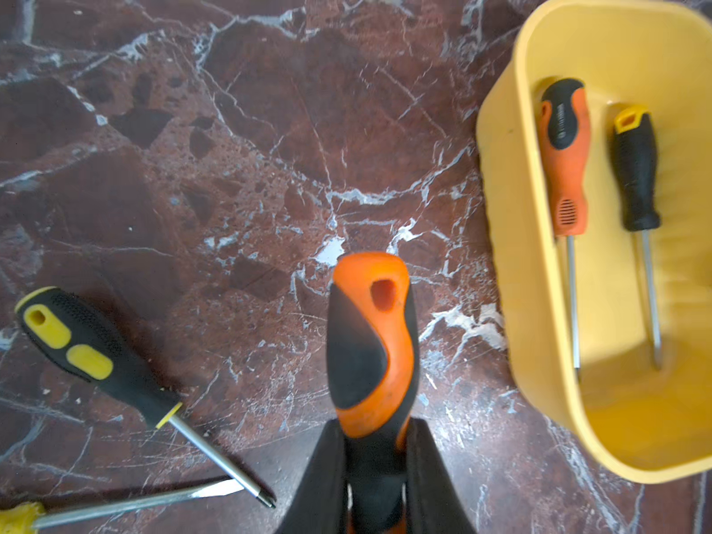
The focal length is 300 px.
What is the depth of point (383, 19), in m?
0.216
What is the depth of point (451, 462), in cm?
19.3
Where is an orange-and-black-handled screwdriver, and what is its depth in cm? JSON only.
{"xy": [374, 349], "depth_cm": 7.1}
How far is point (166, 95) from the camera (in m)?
0.181
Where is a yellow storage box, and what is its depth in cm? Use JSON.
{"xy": [673, 421], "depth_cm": 19.3}
